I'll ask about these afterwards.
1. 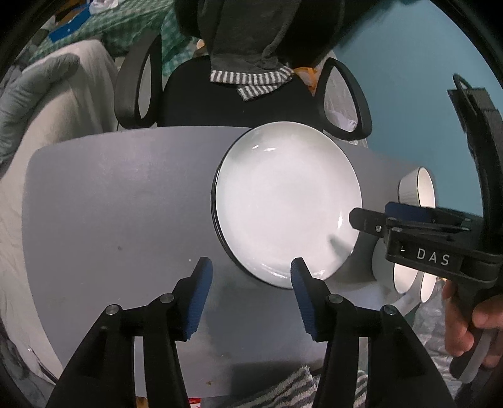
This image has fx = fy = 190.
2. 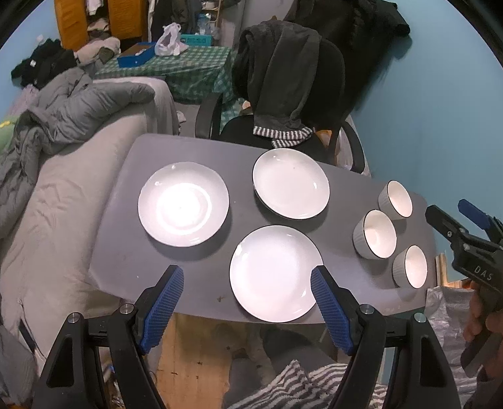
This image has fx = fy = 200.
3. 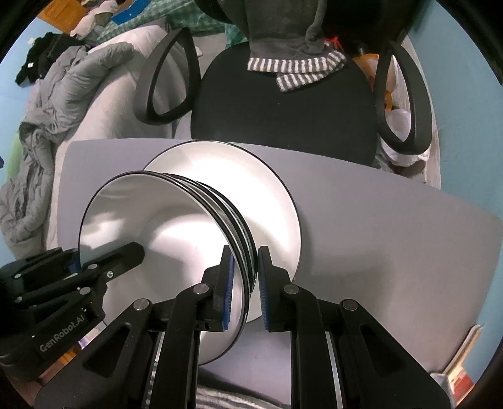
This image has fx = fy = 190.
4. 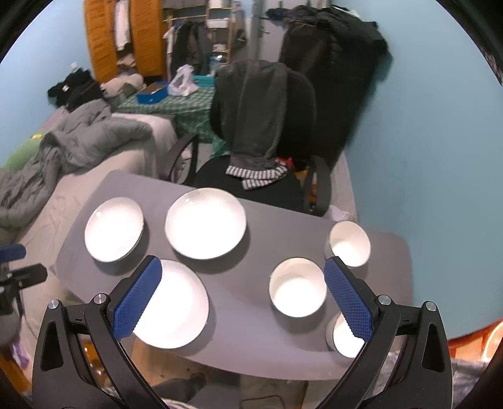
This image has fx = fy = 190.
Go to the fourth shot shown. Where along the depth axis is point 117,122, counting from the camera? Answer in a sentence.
The camera depth at point 117,122 is 823 mm.
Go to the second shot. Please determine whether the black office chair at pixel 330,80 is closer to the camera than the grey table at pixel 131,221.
no
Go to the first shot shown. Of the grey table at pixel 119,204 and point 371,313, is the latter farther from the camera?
no
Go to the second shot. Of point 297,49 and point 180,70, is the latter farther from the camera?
yes
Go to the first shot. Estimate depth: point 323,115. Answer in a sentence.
The distance between the lens and point 323,115 is 528 mm.
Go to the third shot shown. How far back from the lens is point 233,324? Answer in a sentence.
The distance from the camera to point 233,324 comes out to 93 mm.
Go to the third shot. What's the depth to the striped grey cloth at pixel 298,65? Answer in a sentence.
Looking through the camera, the striped grey cloth at pixel 298,65 is about 377 mm away.
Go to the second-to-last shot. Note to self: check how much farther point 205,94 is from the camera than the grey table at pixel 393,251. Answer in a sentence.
The depth offset of point 205,94 relative to the grey table at pixel 393,251 is 279 mm.
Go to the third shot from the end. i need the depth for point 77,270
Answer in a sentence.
The distance from the camera to point 77,270 comes out to 495 mm.
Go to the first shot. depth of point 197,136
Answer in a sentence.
The camera is separated from point 197,136 by 207 mm.
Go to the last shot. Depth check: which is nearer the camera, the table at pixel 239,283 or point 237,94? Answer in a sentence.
Between the table at pixel 239,283 and point 237,94, the one more in the foreground is the table at pixel 239,283.
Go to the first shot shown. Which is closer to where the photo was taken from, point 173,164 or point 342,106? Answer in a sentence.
When point 173,164 and point 342,106 are compared by distance to the camera, the closer is point 173,164.
